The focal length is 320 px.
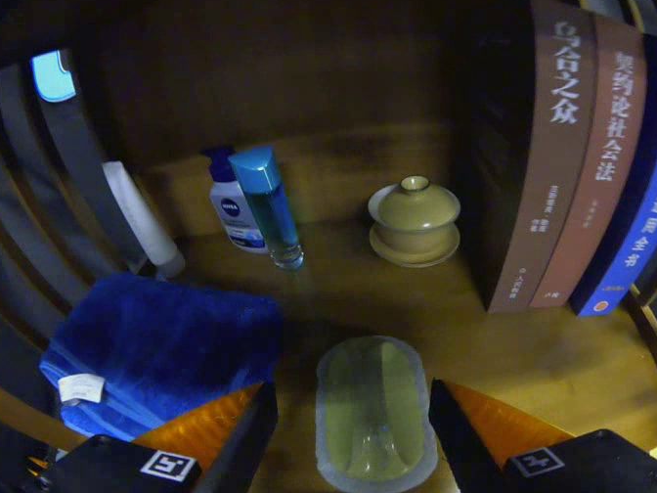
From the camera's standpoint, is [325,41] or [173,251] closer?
[325,41]

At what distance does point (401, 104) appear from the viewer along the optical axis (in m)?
0.27

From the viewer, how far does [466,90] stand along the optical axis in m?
0.24

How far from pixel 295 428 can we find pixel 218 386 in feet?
0.21

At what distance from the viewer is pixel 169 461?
6.2 cm

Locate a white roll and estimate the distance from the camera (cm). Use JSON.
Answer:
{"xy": [143, 217], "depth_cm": 29.2}

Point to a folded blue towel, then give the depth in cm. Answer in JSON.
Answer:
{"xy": [160, 348], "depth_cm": 18.8}

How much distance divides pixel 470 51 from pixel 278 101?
18.5 cm

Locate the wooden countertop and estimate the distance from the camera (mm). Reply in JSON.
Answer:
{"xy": [550, 369], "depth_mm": 179}

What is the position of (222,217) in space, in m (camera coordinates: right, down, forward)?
(-0.113, -0.036, 0.328)

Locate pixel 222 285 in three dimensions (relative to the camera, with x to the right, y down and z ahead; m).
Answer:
(-0.112, 0.045, 0.320)

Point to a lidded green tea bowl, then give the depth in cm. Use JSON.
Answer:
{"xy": [416, 219], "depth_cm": 25.5}

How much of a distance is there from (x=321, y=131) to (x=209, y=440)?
0.989 feet

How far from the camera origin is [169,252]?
335 millimetres

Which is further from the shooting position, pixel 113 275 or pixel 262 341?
pixel 113 275

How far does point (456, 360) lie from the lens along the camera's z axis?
0.682 feet

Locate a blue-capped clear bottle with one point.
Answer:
(270, 206)

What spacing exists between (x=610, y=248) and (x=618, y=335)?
0.10 metres

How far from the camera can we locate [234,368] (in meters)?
0.19

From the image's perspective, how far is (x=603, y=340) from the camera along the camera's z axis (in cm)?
18.0

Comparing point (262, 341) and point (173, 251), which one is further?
point (173, 251)

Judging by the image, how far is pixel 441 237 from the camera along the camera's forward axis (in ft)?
0.88
